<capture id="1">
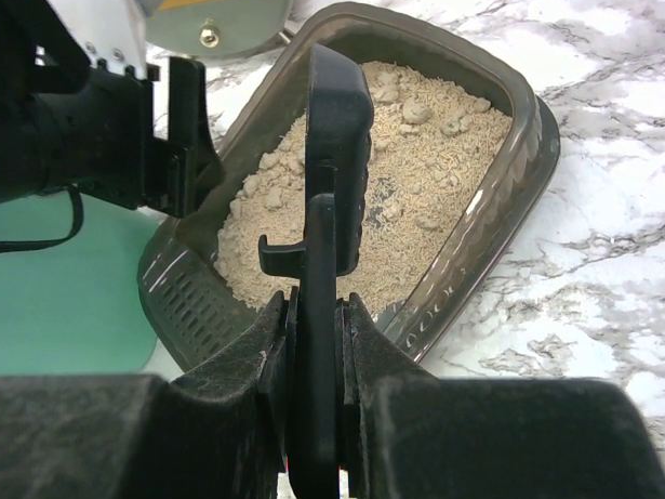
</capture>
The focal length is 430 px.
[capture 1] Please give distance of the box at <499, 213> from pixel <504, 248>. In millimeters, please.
28 millimetres.
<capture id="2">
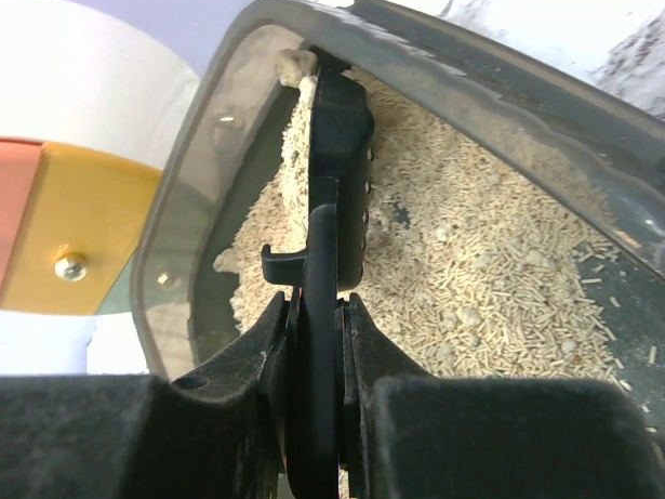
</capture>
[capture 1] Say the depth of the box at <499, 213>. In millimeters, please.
294 millimetres.
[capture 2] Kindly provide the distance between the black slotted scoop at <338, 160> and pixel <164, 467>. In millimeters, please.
144 millimetres.
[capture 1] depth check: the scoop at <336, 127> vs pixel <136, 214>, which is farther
Pixel <136, 214>.
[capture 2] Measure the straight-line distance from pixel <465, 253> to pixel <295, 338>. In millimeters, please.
128 millimetres.
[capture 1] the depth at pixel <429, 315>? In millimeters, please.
299 millimetres.
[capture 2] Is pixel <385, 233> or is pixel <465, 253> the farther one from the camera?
Pixel <385, 233>.
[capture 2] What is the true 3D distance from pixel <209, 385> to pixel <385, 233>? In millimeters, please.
190 millimetres.
